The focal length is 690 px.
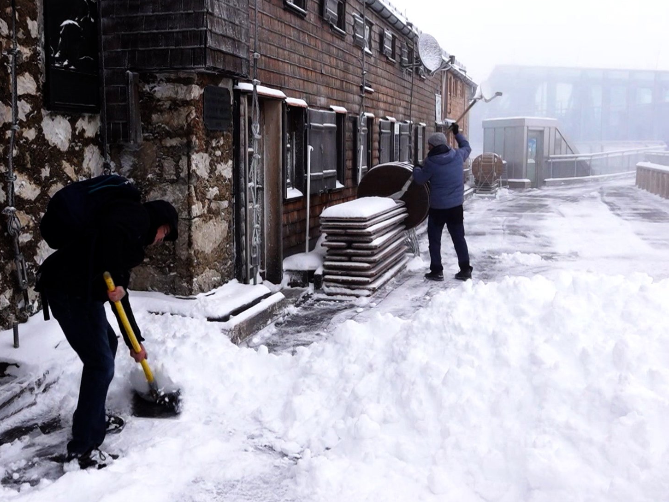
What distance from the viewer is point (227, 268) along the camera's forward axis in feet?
25.9

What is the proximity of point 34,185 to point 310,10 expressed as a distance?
6.58 m

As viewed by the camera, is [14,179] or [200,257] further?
[200,257]

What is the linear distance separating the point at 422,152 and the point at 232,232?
1574cm

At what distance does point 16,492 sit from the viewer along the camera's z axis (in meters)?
3.72

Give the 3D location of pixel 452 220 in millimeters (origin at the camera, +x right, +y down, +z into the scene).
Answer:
(1694, -437, 10150)

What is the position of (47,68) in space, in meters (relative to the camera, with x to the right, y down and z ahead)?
(-2.53, -1.60, 5.93)

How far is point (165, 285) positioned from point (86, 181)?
3225 mm

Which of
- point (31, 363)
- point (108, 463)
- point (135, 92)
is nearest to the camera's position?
point (108, 463)

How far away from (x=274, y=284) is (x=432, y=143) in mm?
3180

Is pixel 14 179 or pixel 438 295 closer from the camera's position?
pixel 14 179

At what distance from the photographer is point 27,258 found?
5941mm

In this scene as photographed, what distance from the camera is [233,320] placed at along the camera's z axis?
267 inches

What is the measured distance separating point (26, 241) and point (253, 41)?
4.04 m

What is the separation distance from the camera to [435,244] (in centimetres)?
1023

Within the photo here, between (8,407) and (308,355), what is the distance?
7.72 ft

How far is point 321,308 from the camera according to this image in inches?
338

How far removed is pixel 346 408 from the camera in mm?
4813

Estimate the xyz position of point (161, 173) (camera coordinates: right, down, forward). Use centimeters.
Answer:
(-177, -80, 699)

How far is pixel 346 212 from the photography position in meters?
9.28

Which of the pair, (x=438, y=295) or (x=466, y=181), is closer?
(x=438, y=295)

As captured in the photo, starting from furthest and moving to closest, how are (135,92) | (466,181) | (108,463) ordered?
(466,181)
(135,92)
(108,463)

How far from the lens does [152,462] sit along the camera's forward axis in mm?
4097
